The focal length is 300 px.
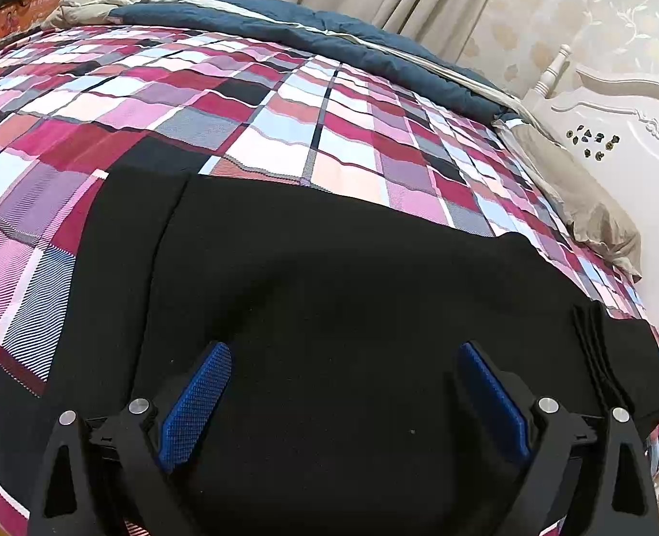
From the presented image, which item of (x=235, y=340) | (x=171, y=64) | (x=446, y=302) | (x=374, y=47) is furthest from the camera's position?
(x=374, y=47)

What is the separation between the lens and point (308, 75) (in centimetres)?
43.3

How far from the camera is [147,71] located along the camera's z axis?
0.260m

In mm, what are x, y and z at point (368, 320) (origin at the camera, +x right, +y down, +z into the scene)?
(17, 24, 131)

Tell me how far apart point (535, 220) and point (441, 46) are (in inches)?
51.71

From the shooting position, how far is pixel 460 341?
0.466 feet

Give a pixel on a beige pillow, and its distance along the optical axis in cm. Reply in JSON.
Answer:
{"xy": [584, 210], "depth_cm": 41.9}

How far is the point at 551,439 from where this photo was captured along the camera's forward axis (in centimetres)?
4.6

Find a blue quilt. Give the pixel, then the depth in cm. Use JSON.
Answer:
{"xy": [295, 32], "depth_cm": 55.8}

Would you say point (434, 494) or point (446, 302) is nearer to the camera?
point (434, 494)

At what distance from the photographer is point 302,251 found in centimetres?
13.4

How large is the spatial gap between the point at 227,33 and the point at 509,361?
2.698 ft

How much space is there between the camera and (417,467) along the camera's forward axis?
9.4 centimetres

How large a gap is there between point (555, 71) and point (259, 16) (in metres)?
1.369

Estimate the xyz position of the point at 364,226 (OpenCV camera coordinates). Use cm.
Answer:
(1.9, -2.3, 15.8)

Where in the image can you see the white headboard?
[656, 181]

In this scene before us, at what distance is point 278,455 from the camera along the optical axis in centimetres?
8.6

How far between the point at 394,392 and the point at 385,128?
360mm

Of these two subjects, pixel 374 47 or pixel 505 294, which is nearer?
pixel 505 294

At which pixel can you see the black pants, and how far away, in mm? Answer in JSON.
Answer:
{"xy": [343, 307], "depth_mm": 130}

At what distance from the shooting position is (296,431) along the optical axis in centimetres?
9.4
